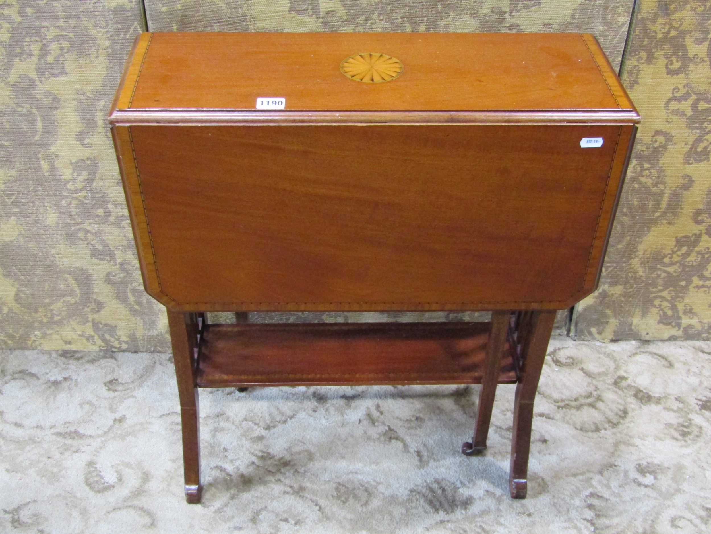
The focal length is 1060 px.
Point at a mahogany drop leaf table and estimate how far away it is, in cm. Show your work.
Pixel: (369, 204)
Edge pixels: (131, 207), (618, 196)
Size in pixels = √((618 − 131)² + (207 − 196)²) = 487 px
Actual size ≈ 60.2 cm
Depth = focal length × actual size / size in pixels = 1060 × 60.2 / 487 = 131.0 cm
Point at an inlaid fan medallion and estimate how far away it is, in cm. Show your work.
Pixel: (371, 67)
Edge pixels: (340, 66), (401, 68)
Size in pixels = √((401 − 340)² + (68 − 66)²) = 61 px
Actual size ≈ 7.6 cm
Depth = focal length × actual size / size in pixels = 1060 × 7.6 / 61 = 132.1 cm
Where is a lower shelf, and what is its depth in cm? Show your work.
Pixel: (345, 355)
Edge pixels: (200, 355), (511, 355)
Size in pixels = 511 − 200 = 311 px
Actual size ≈ 45.9 cm
Depth = focal length × actual size / size in pixels = 1060 × 45.9 / 311 = 156.4 cm
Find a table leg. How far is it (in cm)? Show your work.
Pixel: (528, 398)
Edge pixels: (512, 497), (541, 311)
Size in pixels = √((541 − 512)² + (497 − 311)²) = 188 px
Actual size ≈ 27.1 cm
Depth = focal length × actual size / size in pixels = 1060 × 27.1 / 188 = 152.8 cm
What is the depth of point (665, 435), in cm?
169.7
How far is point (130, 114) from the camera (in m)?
1.229
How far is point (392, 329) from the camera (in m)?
1.609
